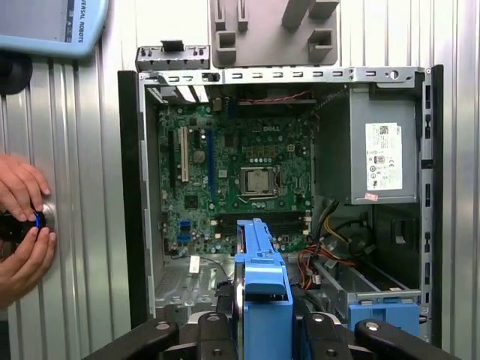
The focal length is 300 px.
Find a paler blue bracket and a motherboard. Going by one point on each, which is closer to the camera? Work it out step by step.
Paler blue bracket: pixel (267, 328), depth ≈ 12.5 cm
Motherboard: pixel (230, 169), depth ≈ 47.8 cm
Comparison: 12.5 < 47.8
Answer: paler blue bracket
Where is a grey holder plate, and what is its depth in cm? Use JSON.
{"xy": [264, 33], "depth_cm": 48.2}
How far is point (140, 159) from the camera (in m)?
0.32
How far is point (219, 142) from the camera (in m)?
0.48
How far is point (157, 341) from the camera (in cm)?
9.7
